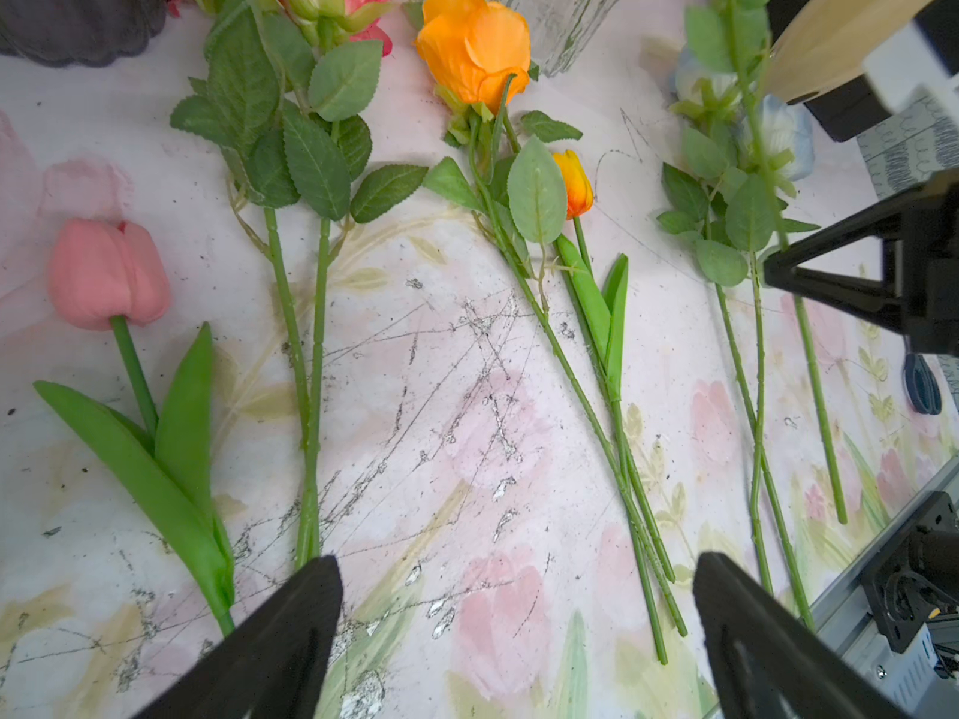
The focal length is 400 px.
the tulip stem at (119,325) distance from fingertips - 19.4 centimeters.
nearest fingertip candidate the orange tulip at (475,36) vs the pink tulip at (107,273) - The pink tulip.
